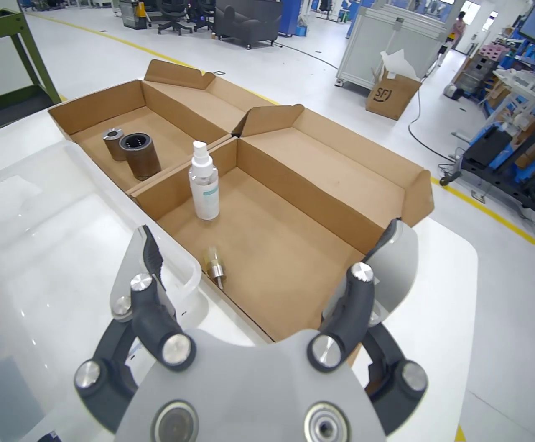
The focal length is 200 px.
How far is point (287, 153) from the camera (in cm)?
38.0
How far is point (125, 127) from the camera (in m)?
0.456
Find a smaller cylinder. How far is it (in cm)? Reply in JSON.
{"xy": [113, 142], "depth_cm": 35.8}
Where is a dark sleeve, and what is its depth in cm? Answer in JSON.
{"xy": [139, 154], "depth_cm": 32.5}
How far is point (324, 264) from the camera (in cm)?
31.7
